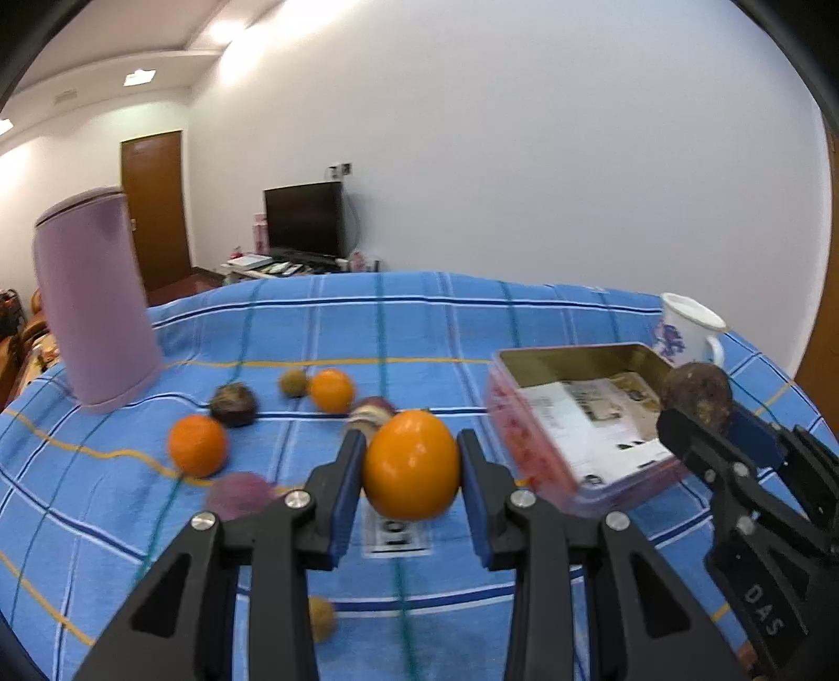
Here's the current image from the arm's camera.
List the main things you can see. Gripper, round fruit-like items, box, mug, pink cylinder, checked cloth, screen, door
what is distance of the blue checked cloth seen at (367, 325) to the camera Around 35.4cm.
In terms of distance to the camera, which is greater: the orange seen at (411, 464) or the small brownish fruit seen at (293, 383)? The small brownish fruit is further away.
Width across the orange seen at (411, 464), please. Looks like 3.2cm.
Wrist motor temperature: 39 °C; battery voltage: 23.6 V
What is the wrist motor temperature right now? The wrist motor temperature is 39 °C.
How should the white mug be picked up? Hold it gently by the handle or around its sides, keeping it upright in case there is something in it.
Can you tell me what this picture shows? A black gripper is in front of an orange round object, with more round items, a box, a mug and a pink cylinder on a blue checked cloth in a white-walled room.
